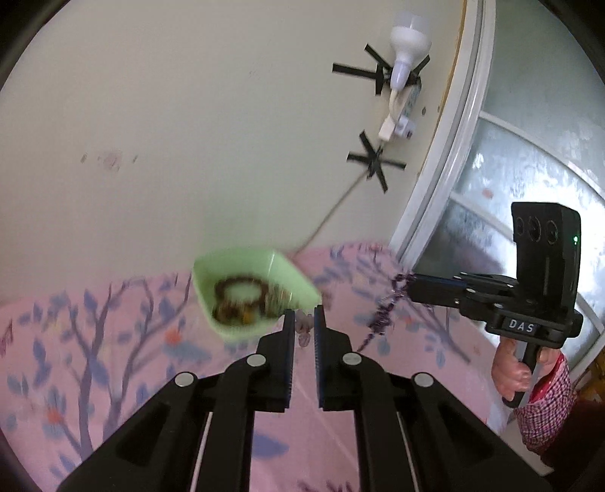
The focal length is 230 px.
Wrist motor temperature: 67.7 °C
> Any idea how far the green tray at pixel [260, 264] is from the surface at [175, 261] (inches)? Roughly is fine. Tell me briefly.
Just about 6 inches.
> When you look at this picture and think about how far things are from the camera, which would you say is nearer, the surface at [300, 118] or the surface at [110, 246]? Answer in a sentence.
The surface at [110, 246] is closest.
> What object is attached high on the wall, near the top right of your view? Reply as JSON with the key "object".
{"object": "light bulb"}
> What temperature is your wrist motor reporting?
67.7 °C
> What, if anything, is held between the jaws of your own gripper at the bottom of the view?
There is nothing clearly held between your jaws, which are apart.
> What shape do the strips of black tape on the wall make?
Star-like crosses
> Guess how far the green tray at pixel [260, 264] is from the lens. Report lengths in inches. Roughly is fine. Tell me briefly.
17 inches, roughly.
